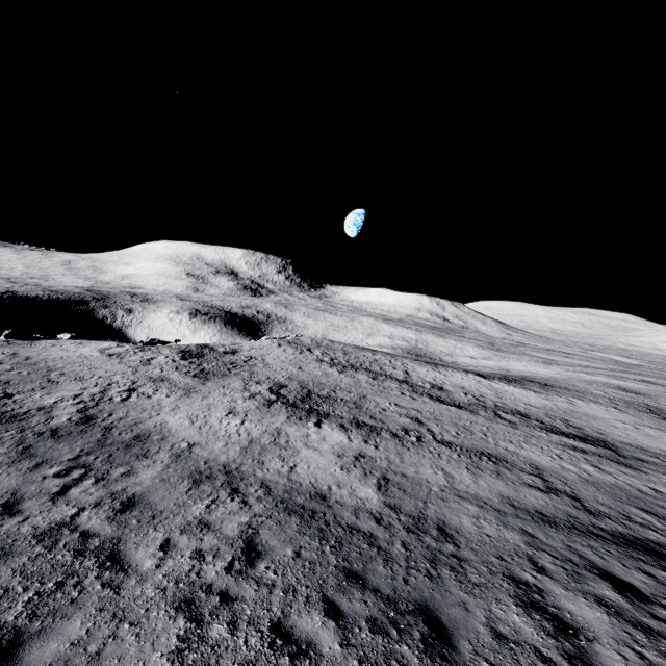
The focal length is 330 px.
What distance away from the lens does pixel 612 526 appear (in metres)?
11.7

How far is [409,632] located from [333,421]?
13795 mm

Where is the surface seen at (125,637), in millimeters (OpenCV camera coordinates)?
(-3300, 4838, 5293)

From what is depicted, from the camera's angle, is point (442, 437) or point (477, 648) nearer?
point (477, 648)

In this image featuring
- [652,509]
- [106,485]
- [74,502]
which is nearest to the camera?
[74,502]

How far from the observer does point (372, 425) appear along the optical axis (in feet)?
65.7

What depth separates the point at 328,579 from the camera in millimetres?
7094

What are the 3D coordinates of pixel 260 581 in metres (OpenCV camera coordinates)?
(-1.48, 5.08, 6.82)

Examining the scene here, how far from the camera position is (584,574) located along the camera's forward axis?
8.52m

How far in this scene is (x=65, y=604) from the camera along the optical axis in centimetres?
586

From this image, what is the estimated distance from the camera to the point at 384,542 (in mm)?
8914

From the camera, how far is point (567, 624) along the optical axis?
666cm

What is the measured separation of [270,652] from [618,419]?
132ft

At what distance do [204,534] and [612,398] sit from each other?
54.9 meters

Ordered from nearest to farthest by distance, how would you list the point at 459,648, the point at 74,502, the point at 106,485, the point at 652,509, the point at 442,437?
1. the point at 459,648
2. the point at 74,502
3. the point at 106,485
4. the point at 652,509
5. the point at 442,437

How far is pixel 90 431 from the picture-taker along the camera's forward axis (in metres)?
14.1

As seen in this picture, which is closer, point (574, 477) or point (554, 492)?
point (554, 492)

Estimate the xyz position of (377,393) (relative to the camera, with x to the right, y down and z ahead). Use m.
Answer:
(3.91, 5.39, 29.47)

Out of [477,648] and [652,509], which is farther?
[652,509]

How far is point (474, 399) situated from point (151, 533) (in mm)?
30604

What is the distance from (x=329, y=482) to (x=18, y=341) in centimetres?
3453

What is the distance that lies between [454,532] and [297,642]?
6302mm

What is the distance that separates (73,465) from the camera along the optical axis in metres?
11.2
